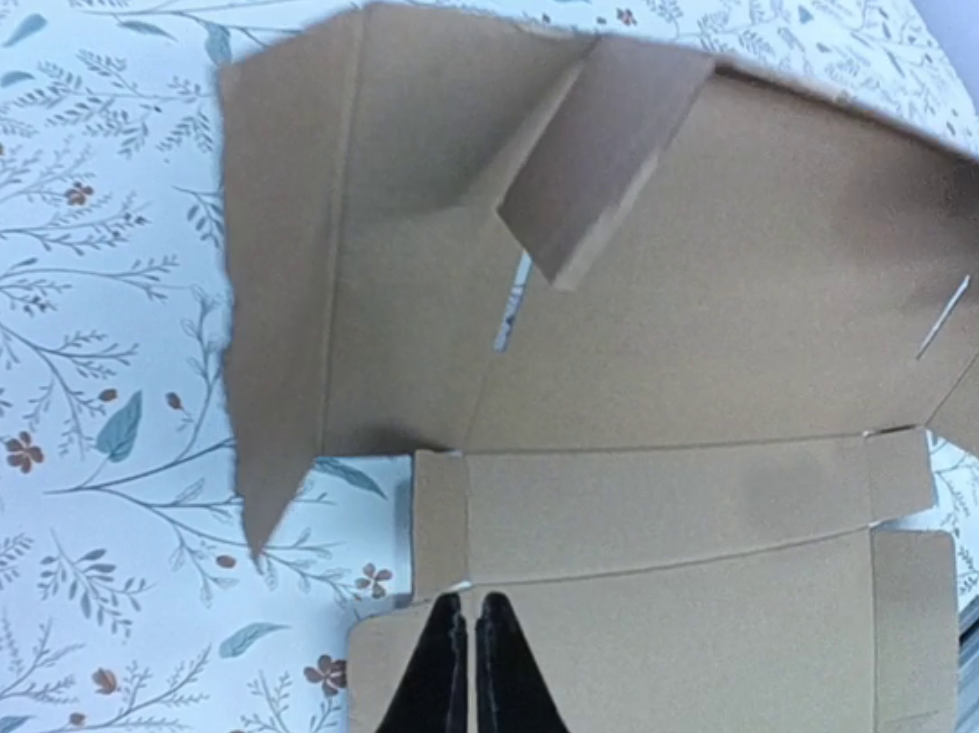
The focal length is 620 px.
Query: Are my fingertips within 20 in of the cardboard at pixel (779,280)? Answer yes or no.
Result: yes
